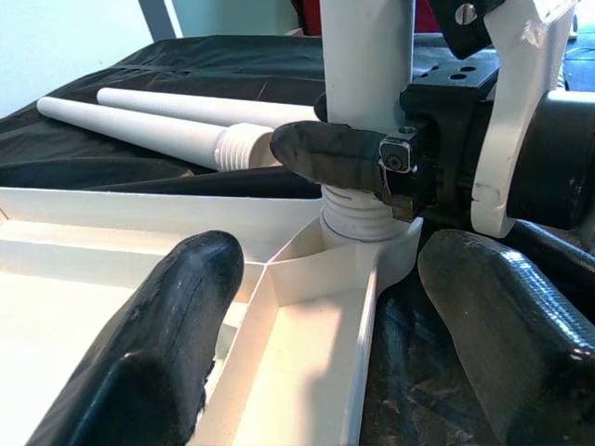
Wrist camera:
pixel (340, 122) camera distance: 6.1 inches
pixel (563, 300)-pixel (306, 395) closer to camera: pixel (563, 300)
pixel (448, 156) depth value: 5.0 inches
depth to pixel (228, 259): 3.6 inches
